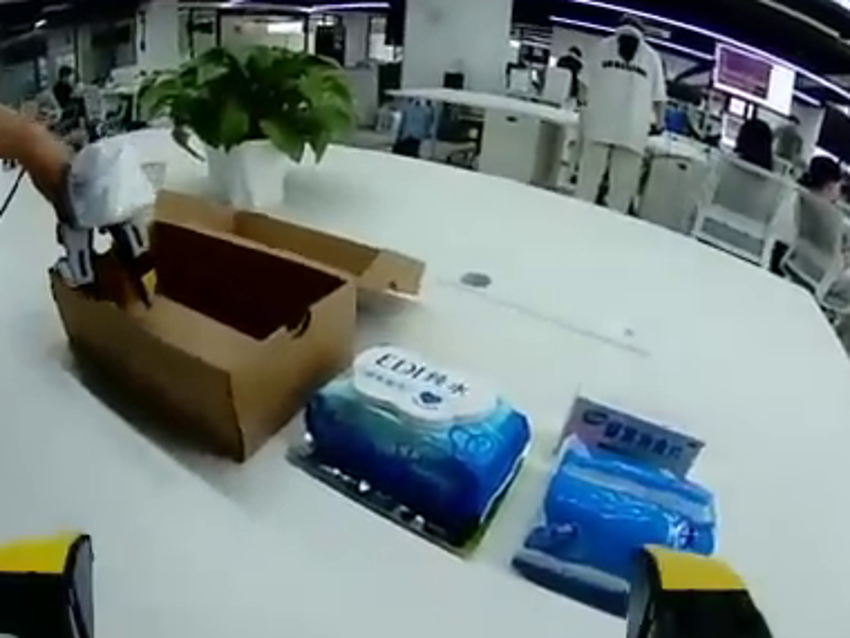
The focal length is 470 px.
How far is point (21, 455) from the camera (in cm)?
31.7
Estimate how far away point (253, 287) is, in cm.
47.0
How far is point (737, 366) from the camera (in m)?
0.465
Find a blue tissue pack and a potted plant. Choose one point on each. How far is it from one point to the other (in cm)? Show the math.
Blue tissue pack: pixel (401, 424), depth ≈ 30.1 cm
Potted plant: pixel (262, 104), depth ≈ 70.4 cm
Gap in the image plane ≈ 47.0 cm
Depth gap = 70.4 - 30.1 = 40.3 cm
Distance = √(gap in the image plane² + depth gap²) = √(47.0² + 40.3²) = 61.9 cm
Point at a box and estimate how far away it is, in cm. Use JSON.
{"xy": [247, 323], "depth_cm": 49.0}
